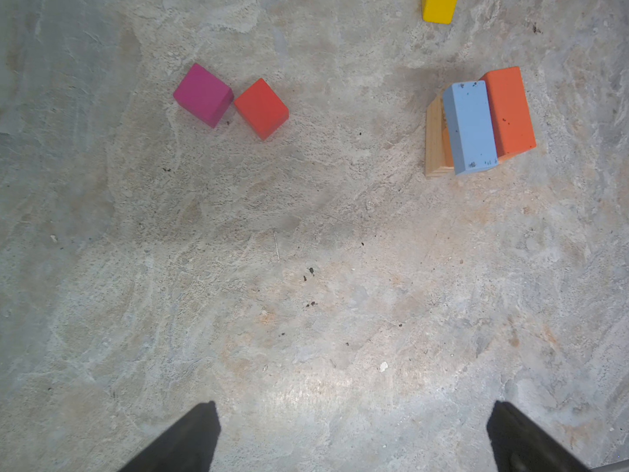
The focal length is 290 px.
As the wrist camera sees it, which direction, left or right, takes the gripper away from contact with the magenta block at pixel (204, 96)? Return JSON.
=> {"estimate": "right"}
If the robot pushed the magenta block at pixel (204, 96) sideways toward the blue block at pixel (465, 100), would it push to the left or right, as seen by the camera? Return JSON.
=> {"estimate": "right"}
